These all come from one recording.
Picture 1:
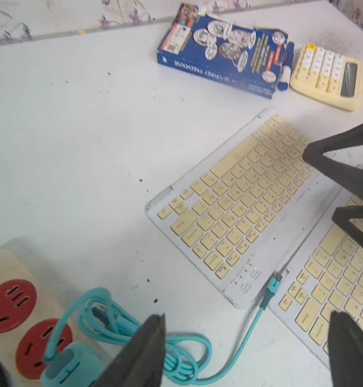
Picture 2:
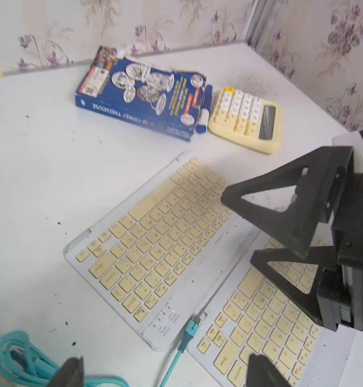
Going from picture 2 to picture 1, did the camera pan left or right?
left
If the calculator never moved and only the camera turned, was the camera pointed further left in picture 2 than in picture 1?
no
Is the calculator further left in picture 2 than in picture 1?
yes
